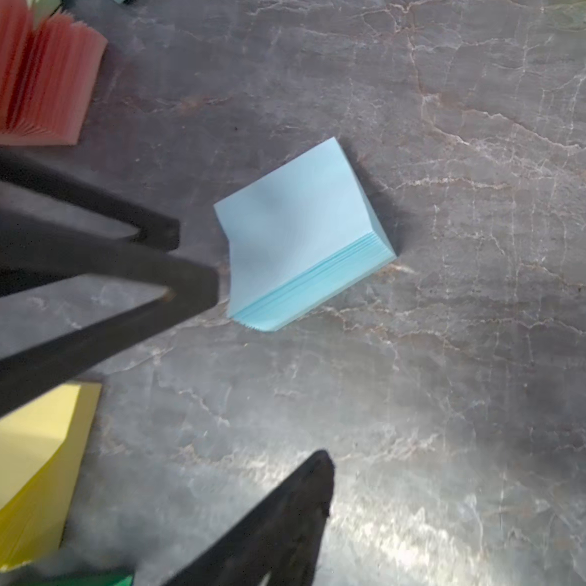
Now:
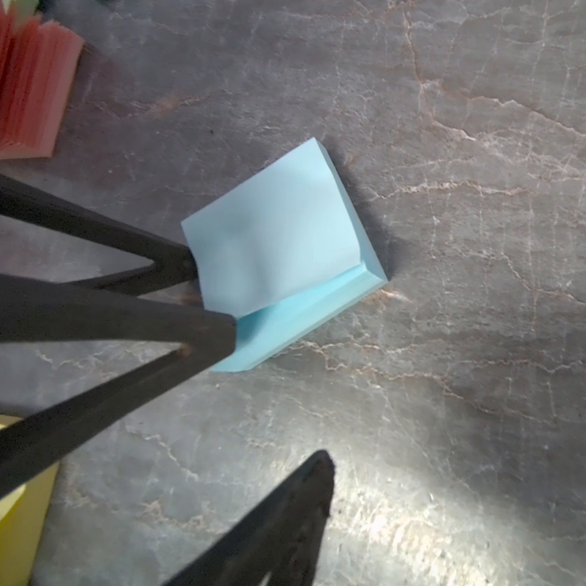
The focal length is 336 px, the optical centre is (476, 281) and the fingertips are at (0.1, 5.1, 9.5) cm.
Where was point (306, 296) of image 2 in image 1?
[324, 269]
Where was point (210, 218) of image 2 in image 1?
[239, 203]
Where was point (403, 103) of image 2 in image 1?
[408, 112]
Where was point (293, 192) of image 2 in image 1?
[314, 182]
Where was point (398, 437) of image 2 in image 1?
[406, 382]
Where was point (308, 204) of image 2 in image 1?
[328, 192]
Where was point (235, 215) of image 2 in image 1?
[263, 201]
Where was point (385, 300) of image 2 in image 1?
[394, 272]
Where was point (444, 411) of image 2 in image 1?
[444, 360]
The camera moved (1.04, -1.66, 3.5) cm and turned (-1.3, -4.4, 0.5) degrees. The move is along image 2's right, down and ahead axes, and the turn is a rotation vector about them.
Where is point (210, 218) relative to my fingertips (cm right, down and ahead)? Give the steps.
In image 1: (239, 203)
Lens distortion: small
Corrected for the turn = (239, 203) rotated by (1.3, 4.4, -0.5) degrees = (274, 201)
Disparity in x = 274 - 210 = 64 px
Pixels from centre = 274 - 476 = -202 px
Depth = (focal length · move right - pixels from centre · move ahead) / disparity = (336 · 1.04 - (-202) · 3.5) / 64 = (349.44 - (-707)) / 64 = 1056.44 / 64 = 16.5 cm
Right of the camera ≈ -13.1 cm
Down from the camera ≈ -2.9 cm
From the fingertips = (right, down, depth) - fingertips = (-13.1, -2.9, 16.5) - (0.1, 5.1, 9.5) = (-13.2, -8.0, 7.0) cm
Is that point where the fingertips would close? no
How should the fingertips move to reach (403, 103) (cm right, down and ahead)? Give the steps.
In image 1: (408, 112)
Lens distortion: small
Corrected for the turn = (408, 112) rotated by (1.3, 4.4, -0.5) degrees = (432, 105)
Disparity in x = 432 - 403 = 29 px
Pixels from centre = 432 - 476 = -44 px
Depth = (focal length · move right - pixels from centre · move ahead) / disparity = (336 · 1.04 - (-44) · 3.5) / 29 = (349.44 - (-154)) / 29 = 503.44 / 29 = 17.4 cm
Right of the camera ≈ -3.7 cm
Down from the camera ≈ -8.5 cm
From the fingertips = (right, down, depth) - fingertips = (-3.7, -8.5, 17.4) - (0.1, 5.1, 9.5) = (-3.8, -13.6, 7.9) cm
Is that point where the fingertips would close? no
